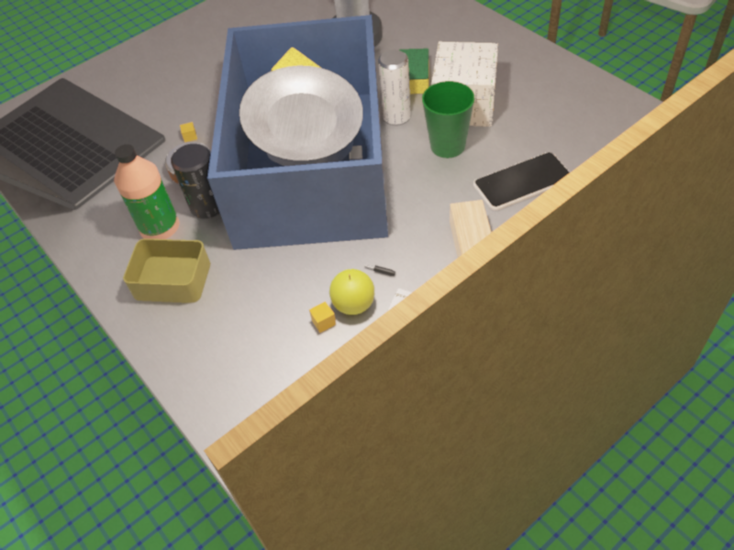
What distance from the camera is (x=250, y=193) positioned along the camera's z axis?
111.8cm

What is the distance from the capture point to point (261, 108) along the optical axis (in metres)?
1.206

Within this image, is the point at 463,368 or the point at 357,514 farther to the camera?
the point at 357,514

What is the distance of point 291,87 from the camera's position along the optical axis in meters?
1.232

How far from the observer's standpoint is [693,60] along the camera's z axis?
95.38 inches

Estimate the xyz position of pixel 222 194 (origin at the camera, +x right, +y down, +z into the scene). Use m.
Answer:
(-0.221, -0.123, 1.117)

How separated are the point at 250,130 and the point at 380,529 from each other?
64.6 cm

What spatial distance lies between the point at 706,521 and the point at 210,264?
1.150 metres

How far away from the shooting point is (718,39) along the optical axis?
2.269 meters

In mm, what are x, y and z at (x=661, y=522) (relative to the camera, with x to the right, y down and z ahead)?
(619, 519, 1534)

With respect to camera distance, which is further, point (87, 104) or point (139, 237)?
point (87, 104)

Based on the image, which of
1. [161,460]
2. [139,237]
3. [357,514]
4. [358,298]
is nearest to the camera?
[357,514]

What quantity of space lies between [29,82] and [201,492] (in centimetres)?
176.0

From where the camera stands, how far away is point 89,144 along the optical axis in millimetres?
1397

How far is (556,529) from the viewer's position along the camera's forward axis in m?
1.542

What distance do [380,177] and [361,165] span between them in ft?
0.127

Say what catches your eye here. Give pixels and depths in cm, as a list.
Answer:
- laptop (68, 144): 140.1 cm
- plate (301, 113): 121.2 cm
- tray (167, 269): 120.6 cm
- can (394, 86): 130.3 cm

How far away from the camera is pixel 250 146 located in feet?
4.497
